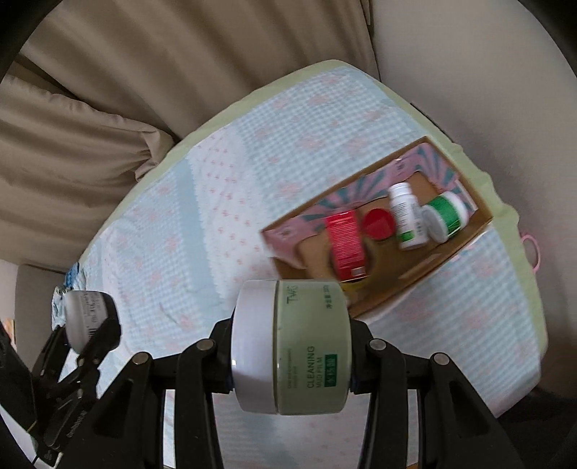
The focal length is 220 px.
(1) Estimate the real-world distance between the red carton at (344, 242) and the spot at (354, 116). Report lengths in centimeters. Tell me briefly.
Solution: ~33.5 cm
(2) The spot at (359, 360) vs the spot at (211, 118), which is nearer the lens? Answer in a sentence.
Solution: Pretty sure it's the spot at (359, 360).
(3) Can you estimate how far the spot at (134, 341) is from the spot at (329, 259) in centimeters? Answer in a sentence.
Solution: The distance is about 62.0 cm.
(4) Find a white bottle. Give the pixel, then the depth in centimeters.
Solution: (406, 217), 31.3 cm
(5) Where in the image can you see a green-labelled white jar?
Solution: (445, 217)
